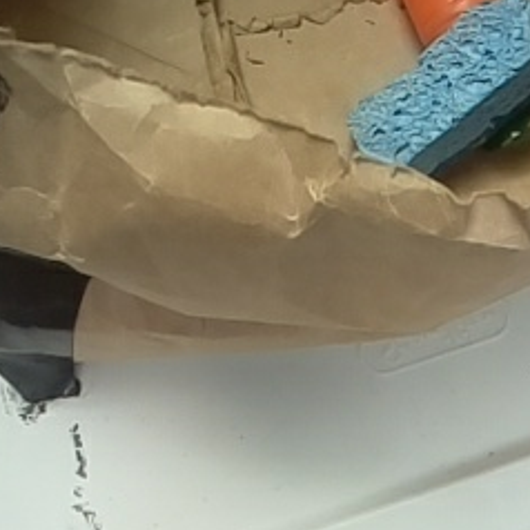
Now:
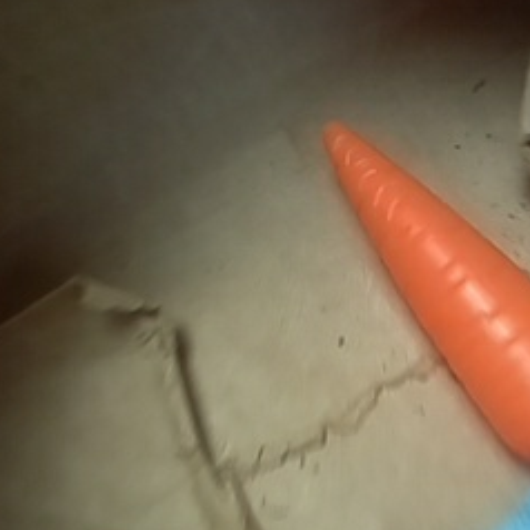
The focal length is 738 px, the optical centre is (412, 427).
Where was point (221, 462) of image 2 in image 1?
[224, 20]
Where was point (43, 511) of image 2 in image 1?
[93, 23]
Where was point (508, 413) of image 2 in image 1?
[426, 9]
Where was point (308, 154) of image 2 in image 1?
out of view
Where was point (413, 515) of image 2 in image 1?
[348, 85]
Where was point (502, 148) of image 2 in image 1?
out of view
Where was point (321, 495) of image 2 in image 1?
[288, 57]
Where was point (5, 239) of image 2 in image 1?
out of view
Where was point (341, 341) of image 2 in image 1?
out of view
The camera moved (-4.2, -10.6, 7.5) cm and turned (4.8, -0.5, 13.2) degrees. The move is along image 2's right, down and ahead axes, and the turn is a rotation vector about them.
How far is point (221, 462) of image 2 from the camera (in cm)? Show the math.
Match in image 1: (224, 20)
Lens distortion: too large to triangulate
Estimated depth ≈ 17.3 cm
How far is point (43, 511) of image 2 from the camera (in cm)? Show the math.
Match in image 1: (93, 23)
Lens distortion: too large to triangulate
Estimated depth ≈ 17.0 cm
